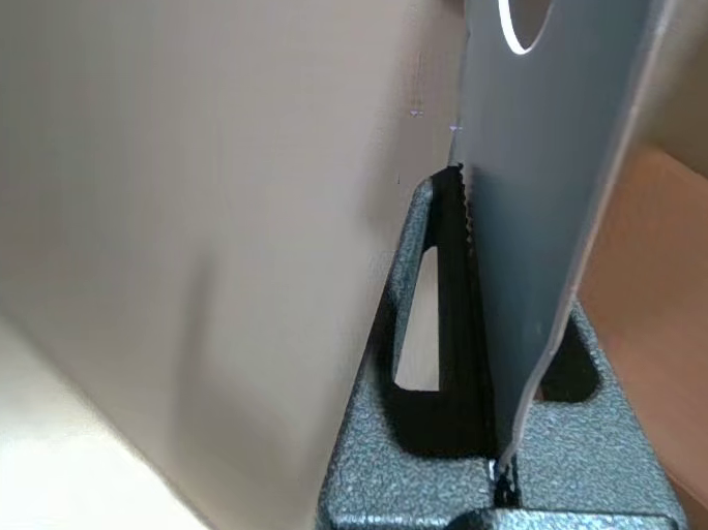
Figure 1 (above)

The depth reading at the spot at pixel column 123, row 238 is 24.8 inches.
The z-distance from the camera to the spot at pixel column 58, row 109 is 23.3 inches.
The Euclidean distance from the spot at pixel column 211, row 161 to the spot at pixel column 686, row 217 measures 21.3 inches.
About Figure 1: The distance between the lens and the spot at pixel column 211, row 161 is 18.6 inches.
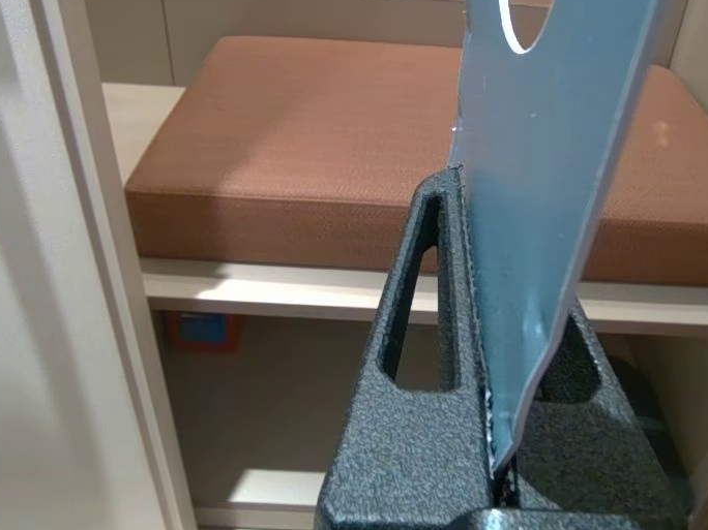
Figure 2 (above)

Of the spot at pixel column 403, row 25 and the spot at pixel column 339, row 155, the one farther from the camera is the spot at pixel column 403, row 25.
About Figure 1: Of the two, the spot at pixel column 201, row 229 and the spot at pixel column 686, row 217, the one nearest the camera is the spot at pixel column 201, row 229.
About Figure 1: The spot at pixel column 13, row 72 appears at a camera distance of 24.3 inches.
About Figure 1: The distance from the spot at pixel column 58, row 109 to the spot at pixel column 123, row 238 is 5.0 inches.
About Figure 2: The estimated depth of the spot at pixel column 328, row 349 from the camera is 41.1 inches.
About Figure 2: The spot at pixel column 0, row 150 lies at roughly 18.1 inches from the camera.
